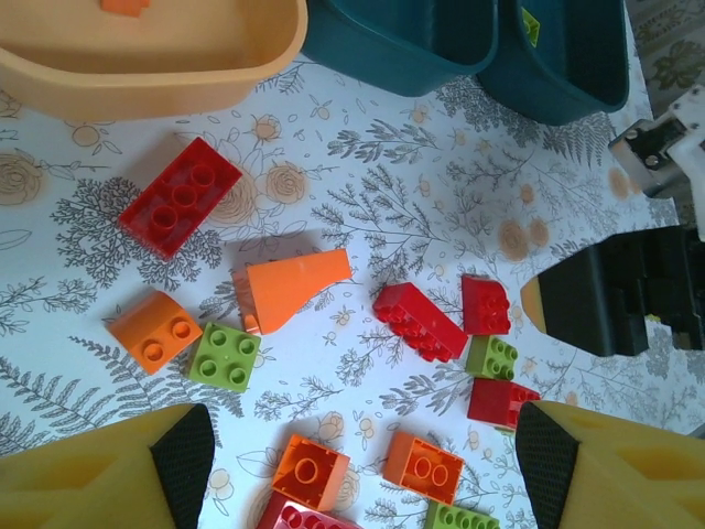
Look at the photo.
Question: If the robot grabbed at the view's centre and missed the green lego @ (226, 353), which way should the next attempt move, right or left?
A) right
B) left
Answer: B

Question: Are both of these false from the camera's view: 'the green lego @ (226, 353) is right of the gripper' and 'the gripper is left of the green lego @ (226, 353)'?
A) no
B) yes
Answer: B

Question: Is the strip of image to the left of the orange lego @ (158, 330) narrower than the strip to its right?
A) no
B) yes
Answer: B

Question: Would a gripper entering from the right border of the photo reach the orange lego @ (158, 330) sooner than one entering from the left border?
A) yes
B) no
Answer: B

